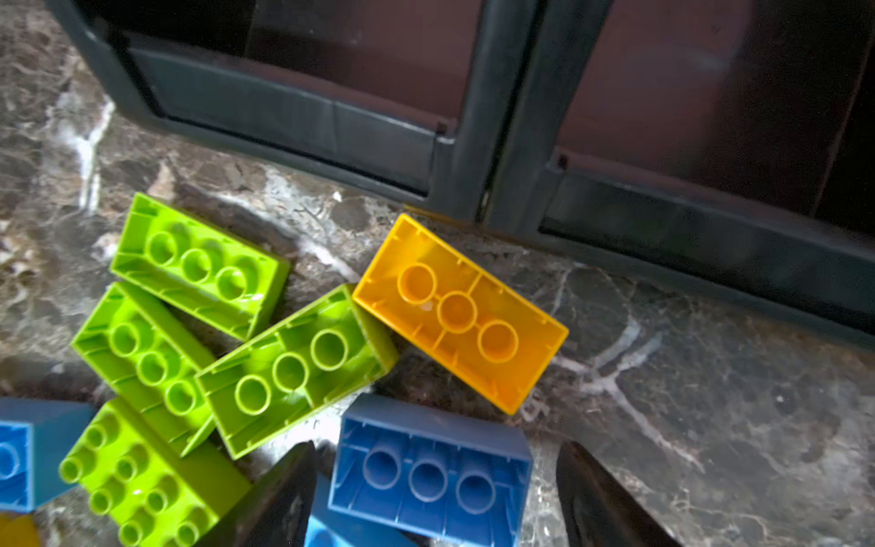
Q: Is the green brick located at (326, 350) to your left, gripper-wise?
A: Yes.
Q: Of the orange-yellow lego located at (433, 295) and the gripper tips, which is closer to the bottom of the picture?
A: The gripper tips.
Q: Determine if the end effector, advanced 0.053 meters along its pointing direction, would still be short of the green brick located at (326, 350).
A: No.
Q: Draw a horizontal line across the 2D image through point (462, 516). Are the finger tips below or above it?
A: Above.
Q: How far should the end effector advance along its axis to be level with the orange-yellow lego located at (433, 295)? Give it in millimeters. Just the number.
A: 27
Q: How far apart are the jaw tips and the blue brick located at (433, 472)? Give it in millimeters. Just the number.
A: 16
